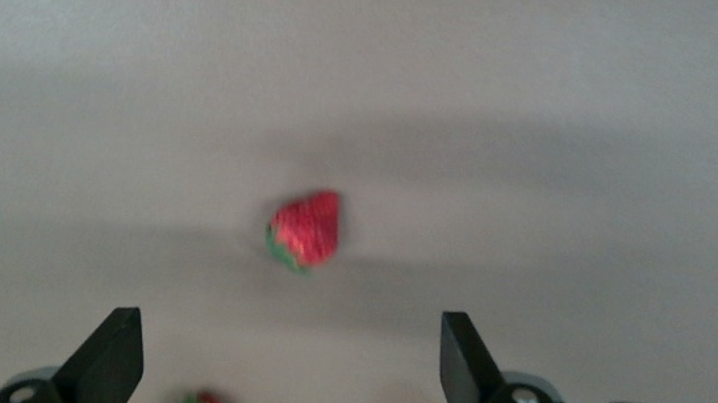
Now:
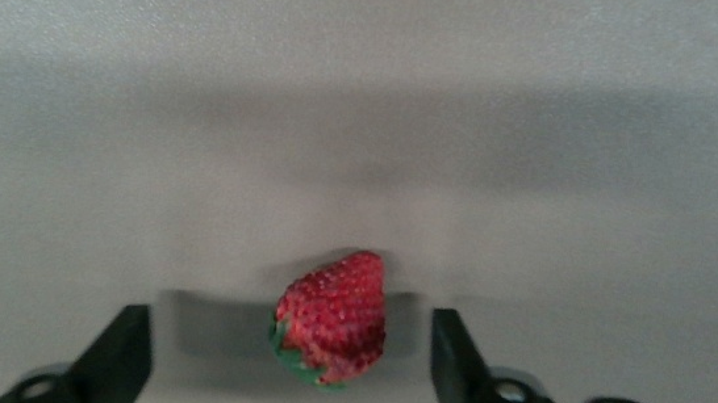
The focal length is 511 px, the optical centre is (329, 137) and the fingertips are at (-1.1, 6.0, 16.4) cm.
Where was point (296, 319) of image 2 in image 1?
[285, 226]
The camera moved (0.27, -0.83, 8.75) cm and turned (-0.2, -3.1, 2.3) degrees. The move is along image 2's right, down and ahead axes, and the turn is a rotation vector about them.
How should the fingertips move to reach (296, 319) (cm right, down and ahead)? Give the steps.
In image 1: (285, 226)
Lens distortion: small
Without the rotation = (285, 226) rotated by (0.2, 3.1, -2.3) degrees = (316, 225)
Disparity in y = 225 − 319 = -94 px
Pixels from centre = 225 − 137 = 88 px
Depth = (focal length × move down − pixels from centre × move ahead) / disparity = (511 × (-0.83) − 88 × 8.75) / (-94) = (-424.13 − 770) / (-94) = -1194.13 / (-94) = 12.7 cm
Right of the camera = (x − centre x) × depth / focal length = (296 − 329) × 12.7 / 511 = -0.8 cm
Down from the camera = (y − centre y) × depth / focal length = (319 − 137) × 12.7 / 511 = 4.5 cm
From the fingertips = (right, down, depth) − fingertips = (-0.8, 4.5, 12.7) − (-1.1, 6.0, 16.4) = (0.3, -1.5, -3.7) cm
Between the fingers? no
